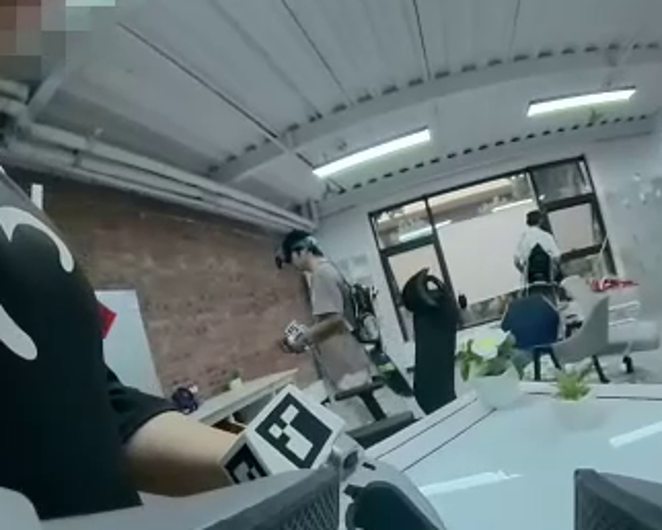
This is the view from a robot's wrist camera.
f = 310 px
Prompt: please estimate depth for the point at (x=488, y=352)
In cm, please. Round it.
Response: Looks like 43 centimeters.

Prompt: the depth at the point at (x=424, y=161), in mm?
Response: About 4114 millimeters.

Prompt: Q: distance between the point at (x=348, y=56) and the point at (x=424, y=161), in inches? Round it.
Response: 86 inches

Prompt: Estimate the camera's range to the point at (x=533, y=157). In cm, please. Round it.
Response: Somewhere near 366 centimeters.

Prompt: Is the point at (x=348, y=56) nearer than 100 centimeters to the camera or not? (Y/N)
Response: N.

